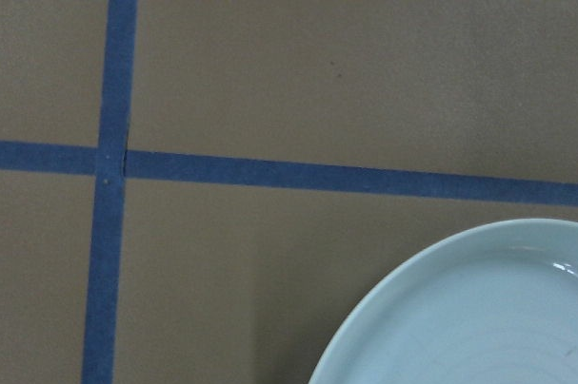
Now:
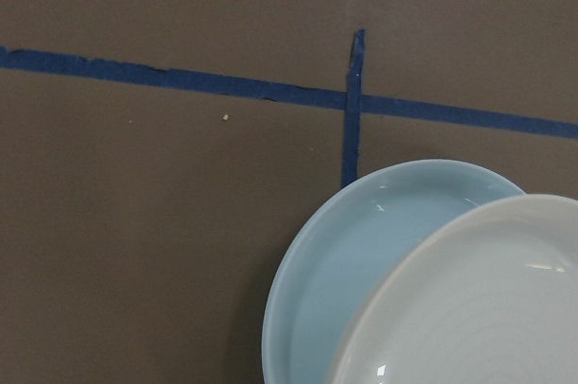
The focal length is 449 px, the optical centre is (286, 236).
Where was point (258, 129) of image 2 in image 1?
out of view
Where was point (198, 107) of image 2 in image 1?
out of view
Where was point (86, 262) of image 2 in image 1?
out of view
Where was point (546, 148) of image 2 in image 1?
out of view
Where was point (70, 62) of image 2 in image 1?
out of view
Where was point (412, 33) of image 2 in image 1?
out of view
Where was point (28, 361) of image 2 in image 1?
out of view
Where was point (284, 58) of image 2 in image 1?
out of view
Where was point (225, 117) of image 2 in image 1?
out of view
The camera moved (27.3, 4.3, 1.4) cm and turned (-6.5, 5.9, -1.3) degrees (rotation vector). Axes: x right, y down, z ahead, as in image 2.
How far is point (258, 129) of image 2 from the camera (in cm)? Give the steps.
In image 1: out of view, so can't triangulate
Estimated depth ≈ 23.0 cm
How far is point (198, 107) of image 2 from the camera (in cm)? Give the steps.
In image 1: out of view, so can't triangulate
Estimated depth ≈ 22.1 cm
